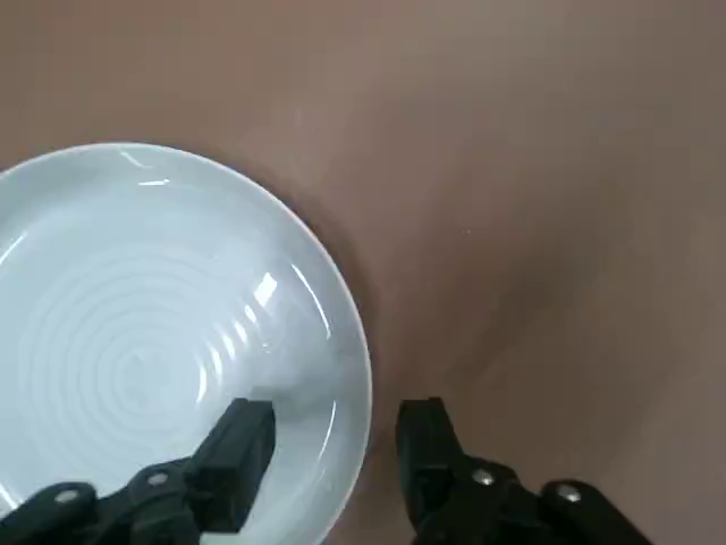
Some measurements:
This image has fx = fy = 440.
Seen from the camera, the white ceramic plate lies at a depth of 17.6cm.
